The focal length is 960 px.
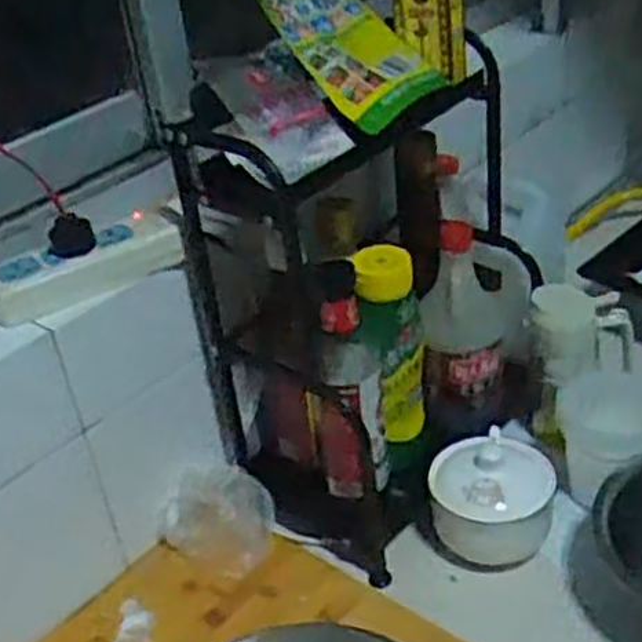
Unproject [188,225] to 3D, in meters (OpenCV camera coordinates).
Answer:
(-0.112, -0.080, 0.805)

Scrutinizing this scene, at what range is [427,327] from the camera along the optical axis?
89.7cm

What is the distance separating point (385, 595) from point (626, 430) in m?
0.401

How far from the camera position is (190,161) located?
2.484ft

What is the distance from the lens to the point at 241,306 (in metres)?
0.825

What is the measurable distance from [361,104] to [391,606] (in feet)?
1.396

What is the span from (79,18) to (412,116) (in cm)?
38.0

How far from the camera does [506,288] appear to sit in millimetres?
1000

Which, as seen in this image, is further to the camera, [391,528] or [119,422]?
[391,528]

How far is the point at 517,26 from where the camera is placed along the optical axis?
4.057 feet

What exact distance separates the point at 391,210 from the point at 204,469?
32.2cm

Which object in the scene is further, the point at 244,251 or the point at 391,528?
the point at 391,528

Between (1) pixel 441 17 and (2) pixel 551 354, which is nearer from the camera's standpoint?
(1) pixel 441 17

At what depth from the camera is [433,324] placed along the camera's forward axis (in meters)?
0.902

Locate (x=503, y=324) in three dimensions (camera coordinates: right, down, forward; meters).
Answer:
(0.185, 0.004, 0.973)

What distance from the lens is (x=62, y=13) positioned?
97.2 cm

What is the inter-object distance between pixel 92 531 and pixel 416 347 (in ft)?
1.109

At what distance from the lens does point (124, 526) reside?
0.878 metres

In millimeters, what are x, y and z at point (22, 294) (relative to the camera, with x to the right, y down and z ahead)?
(-235, -21, 751)

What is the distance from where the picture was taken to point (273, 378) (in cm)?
87.0

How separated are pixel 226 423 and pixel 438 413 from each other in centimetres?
20.4
